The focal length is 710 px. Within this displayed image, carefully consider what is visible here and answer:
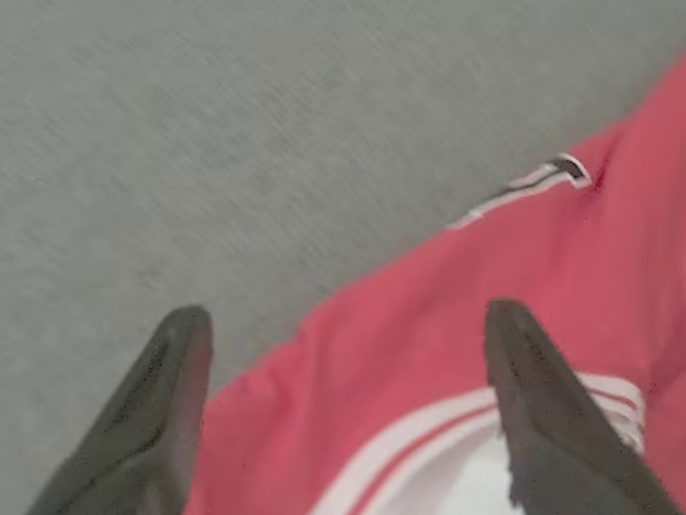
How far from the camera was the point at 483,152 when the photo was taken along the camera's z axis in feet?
0.908

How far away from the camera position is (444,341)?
0.241m

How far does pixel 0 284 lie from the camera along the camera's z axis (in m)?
0.220

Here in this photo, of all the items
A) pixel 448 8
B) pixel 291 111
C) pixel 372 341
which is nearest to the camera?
pixel 372 341

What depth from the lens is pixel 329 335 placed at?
0.223m

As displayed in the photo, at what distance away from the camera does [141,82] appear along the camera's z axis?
0.255 m

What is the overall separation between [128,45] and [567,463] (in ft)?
0.766

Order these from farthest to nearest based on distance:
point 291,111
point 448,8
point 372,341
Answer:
point 448,8 → point 291,111 → point 372,341

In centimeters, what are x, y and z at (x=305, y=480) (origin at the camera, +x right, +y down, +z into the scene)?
(-1.1, 6.7, 21.2)

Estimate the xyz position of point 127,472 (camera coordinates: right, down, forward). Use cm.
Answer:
(-2.3, 2.3, 7.5)

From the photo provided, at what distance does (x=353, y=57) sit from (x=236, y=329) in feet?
0.390

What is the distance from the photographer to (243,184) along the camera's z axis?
24.9 cm

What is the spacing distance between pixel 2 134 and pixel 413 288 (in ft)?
0.485

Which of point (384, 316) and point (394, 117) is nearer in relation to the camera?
point (384, 316)

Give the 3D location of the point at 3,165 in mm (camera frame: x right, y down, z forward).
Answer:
(-112, -31, 234)

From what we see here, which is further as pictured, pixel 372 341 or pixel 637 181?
pixel 637 181

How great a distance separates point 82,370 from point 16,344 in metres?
0.021

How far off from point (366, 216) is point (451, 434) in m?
0.081

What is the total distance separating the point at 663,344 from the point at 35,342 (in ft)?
0.702

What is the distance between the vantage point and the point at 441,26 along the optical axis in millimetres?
294

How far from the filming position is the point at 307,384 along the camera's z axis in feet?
0.705

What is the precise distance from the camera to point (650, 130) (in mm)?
278

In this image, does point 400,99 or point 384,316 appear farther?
point 400,99
